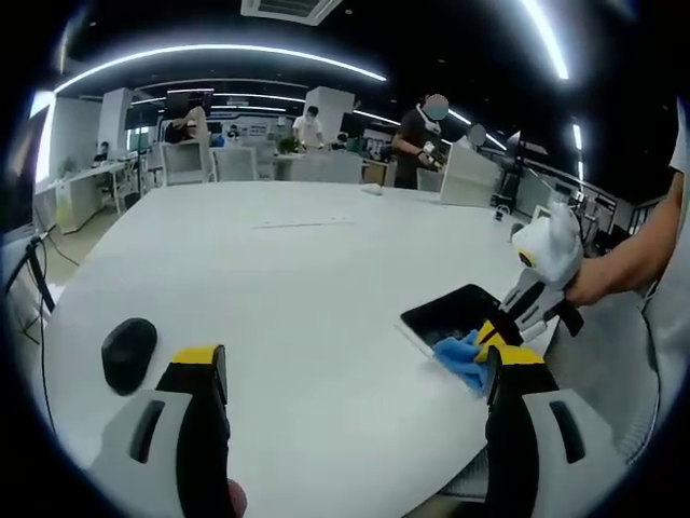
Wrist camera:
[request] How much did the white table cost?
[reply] The photo doesn't show what the table cost, so I can't tell.
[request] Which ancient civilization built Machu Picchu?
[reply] The Inca
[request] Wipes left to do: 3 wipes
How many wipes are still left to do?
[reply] There are 3 wipes left to do.
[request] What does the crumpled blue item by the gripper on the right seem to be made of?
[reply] Fabric
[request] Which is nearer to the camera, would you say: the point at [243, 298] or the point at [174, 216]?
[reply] point at [243, 298]
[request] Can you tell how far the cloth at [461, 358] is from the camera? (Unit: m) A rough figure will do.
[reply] 0.23
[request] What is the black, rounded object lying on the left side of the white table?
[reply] A computer mouse, it seems
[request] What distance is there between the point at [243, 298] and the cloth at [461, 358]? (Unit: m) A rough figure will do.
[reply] 0.31
